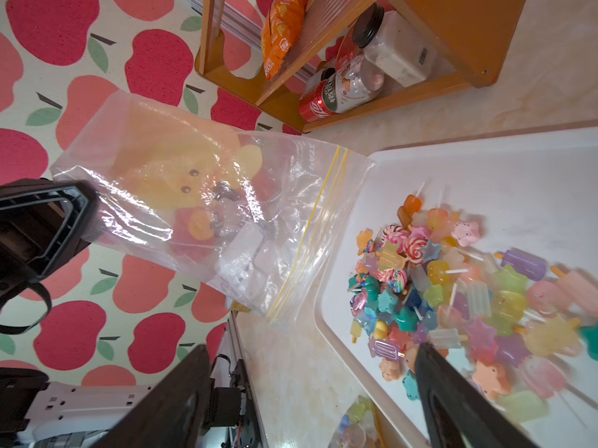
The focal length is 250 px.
Of pixel column 327, row 285 and pixel column 96, row 203, nearest the camera position is pixel column 96, row 203.
The camera is separated from pixel column 570, row 350 by 0.156 m.
Of pixel column 417, row 230 and pixel column 561, row 391, the more distant from the viewpoint is pixel column 417, row 230.
For pixel column 262, row 90 versus pixel column 184, row 291, closer to the camera is pixel column 262, row 90.
